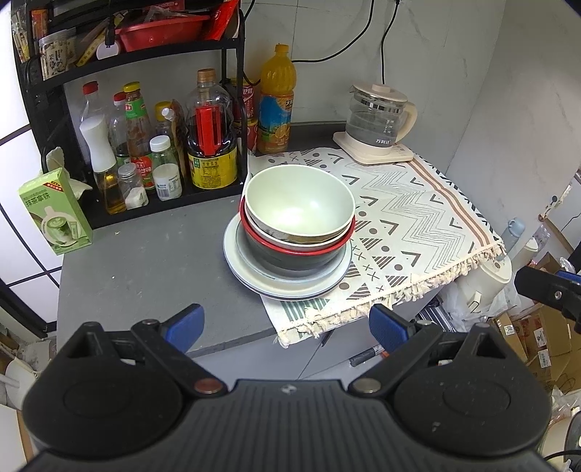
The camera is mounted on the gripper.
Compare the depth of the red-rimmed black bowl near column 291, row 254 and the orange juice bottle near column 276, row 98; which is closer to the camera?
The red-rimmed black bowl sits closer.

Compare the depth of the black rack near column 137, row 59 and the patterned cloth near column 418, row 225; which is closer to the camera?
The black rack sits closer.

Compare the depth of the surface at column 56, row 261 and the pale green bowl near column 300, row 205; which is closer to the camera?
The pale green bowl near column 300, row 205 sits closer.

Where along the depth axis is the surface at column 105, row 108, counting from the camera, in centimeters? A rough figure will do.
Close to 42 centimeters.

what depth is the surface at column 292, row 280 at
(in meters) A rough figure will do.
Estimated at 0.37 meters.

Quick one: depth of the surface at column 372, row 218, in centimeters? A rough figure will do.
54 centimeters or so.

